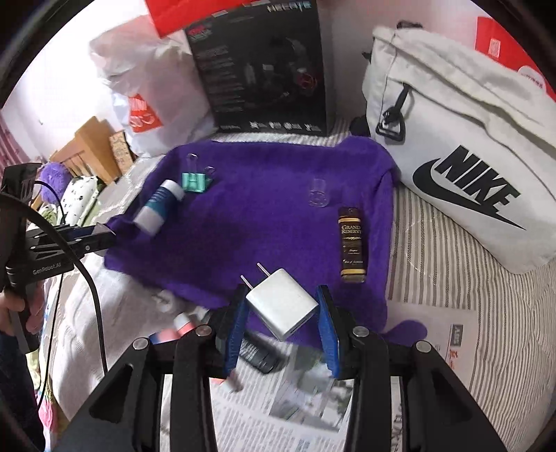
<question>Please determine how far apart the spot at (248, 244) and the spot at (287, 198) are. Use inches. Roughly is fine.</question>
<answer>Roughly 3 in.</answer>
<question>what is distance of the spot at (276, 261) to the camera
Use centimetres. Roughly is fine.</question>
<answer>Roughly 21 cm.</answer>
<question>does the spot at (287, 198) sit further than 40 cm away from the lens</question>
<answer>No.</answer>
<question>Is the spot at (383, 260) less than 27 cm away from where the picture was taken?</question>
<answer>Yes.</answer>
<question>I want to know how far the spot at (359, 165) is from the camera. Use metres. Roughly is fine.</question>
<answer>Roughly 0.23 m.</answer>
